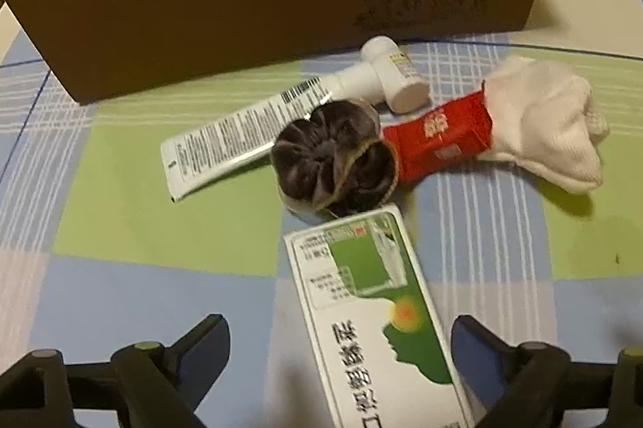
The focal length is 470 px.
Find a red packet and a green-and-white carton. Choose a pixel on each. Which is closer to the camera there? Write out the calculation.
Red packet: at (439, 137), depth ≈ 24.3 cm
Green-and-white carton: at (373, 313), depth ≈ 20.0 cm
Depths: 20.0 < 24.3
Closer to the camera: green-and-white carton
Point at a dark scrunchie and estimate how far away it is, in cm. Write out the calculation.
Location: (332, 167)
Edges: (277, 178), (388, 144)
Span in pixels = √((388 - 277)² + (178 - 144)²) = 116 px
Actual span ≈ 6.1 cm
Depth = focal length × actual span / span in pixels = 470 × 6.1 / 116 = 24.7 cm
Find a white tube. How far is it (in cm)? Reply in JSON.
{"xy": [241, 131], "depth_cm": 27.9}
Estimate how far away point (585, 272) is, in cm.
23.3
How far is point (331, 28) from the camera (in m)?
0.293
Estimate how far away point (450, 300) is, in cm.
23.2
